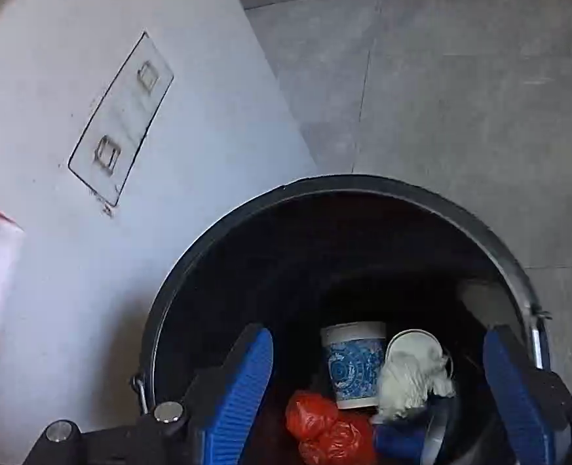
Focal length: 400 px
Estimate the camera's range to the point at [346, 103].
122.1 centimeters
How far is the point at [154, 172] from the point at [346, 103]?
90.6 centimeters
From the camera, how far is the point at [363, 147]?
111.8 centimeters
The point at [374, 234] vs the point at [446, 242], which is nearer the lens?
the point at [446, 242]
